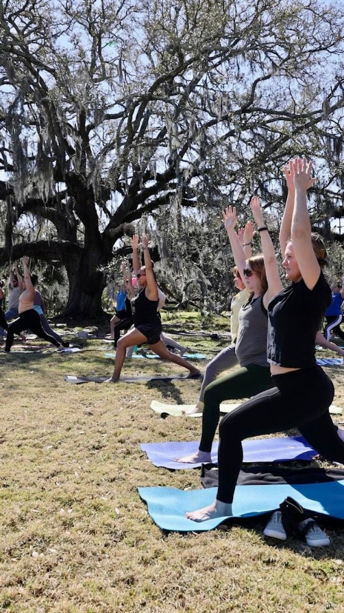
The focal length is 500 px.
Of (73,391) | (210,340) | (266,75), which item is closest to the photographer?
(73,391)

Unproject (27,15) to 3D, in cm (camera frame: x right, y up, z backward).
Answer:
(-467, 941, -1634)

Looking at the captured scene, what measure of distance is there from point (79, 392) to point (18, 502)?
3413 millimetres

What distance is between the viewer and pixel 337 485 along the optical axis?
11.4ft

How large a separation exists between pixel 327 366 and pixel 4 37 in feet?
42.9

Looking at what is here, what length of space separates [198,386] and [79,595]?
4.94 meters

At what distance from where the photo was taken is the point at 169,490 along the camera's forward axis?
343 centimetres

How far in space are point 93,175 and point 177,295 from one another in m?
5.07

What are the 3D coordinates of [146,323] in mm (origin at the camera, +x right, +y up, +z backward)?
(-343, -236, -6812)

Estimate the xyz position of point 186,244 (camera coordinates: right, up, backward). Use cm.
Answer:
(44, 183, -1485)

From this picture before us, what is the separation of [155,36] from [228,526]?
54.3 feet

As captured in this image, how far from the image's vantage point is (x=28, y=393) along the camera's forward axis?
640 centimetres

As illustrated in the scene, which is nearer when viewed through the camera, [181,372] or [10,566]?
[10,566]

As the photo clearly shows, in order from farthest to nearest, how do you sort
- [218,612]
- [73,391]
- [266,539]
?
[73,391] → [266,539] → [218,612]

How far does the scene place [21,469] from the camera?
3775 mm

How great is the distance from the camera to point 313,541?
2672 mm

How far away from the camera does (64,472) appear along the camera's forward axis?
3.75 meters

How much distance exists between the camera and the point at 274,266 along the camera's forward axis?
319cm

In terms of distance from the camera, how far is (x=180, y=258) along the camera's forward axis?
14.7m

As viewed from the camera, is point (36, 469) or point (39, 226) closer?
point (36, 469)

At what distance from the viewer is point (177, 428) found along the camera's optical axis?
502cm

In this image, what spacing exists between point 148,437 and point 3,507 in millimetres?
1746
